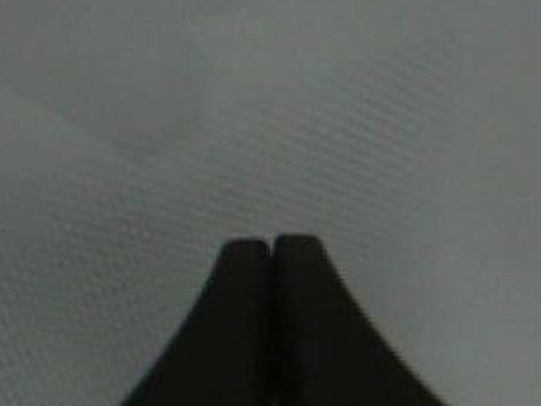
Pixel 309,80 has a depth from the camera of 0.14 m.
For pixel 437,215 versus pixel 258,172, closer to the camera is pixel 258,172.
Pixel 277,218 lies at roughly 0.16 m from the camera.
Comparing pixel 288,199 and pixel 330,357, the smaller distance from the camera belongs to pixel 330,357.
